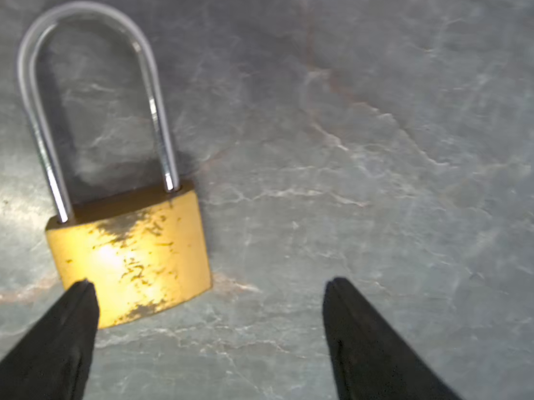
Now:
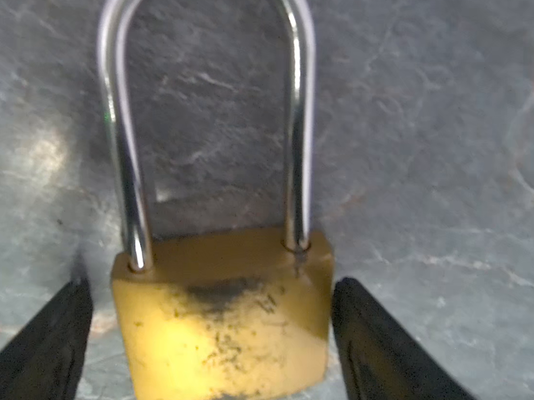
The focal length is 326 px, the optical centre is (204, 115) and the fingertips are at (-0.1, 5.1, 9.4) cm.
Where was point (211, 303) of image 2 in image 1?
[115, 234]
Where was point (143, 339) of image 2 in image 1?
[74, 272]
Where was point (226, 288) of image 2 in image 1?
[124, 222]
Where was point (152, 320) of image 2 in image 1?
[77, 256]
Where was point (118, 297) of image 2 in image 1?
[52, 243]
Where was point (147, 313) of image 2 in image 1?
[73, 251]
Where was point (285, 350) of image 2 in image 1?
[176, 263]
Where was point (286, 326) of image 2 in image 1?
[172, 245]
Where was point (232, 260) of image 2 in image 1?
[129, 204]
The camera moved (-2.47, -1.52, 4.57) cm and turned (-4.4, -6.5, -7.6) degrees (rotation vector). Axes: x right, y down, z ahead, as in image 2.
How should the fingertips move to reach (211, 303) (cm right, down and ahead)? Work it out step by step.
Same point in image 1: (115, 234)
Lens distortion: small
Without the rotation = (115, 234) rotated by (4.4, 6.5, 7.6) degrees = (143, 194)
Parallax in y = 194 - 303 = -109 px
Pixels from centre = 194 - 115 = 79 px
Depth = (focal length · move down - pixels from centre · move ahead) / parallax = (326 · (-1.52) - 79 · 4.57) / (-109) = (-495.52 - 361.03) / (-109) = -856.55 / (-109) = 7.9 cm
Right of the camera ≈ 0.2 cm
Down from the camera ≈ 4.2 cm
From the fingertips = (right, down, depth) - fingertips = (0.2, 4.2, 7.9) - (-0.1, 5.1, 9.4) = (0.3, -0.9, -1.5) cm
Would closing now pinch that exact spot? maybe
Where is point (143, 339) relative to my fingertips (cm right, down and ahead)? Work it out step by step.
Same point in image 1: (74, 272)
Lens distortion: small
Without the rotation = (74, 272) rotated by (4.4, 6.5, 7.6) degrees = (102, 222)
Parallax in y = 222 - 339 = -117 px
Pixels from centre = 222 - 115 = 107 px
Depth = (focal length · move down - pixels from centre · move ahead) / parallax = (326 · (-1.52) - 107 · 4.57) / (-117) = (-495.52 - 488.99) / (-117) = -984.51 / (-117) = 8.4 cm
Right of the camera ≈ -1.6 cm
Down from the camera ≈ 5.4 cm
From the fingertips = (right, down, depth) - fingertips = (-1.6, 5.4, 8.4) - (-0.1, 5.1, 9.4) = (-1.5, 0.3, -1.0) cm
Would closing now pinch that exact spot? yes
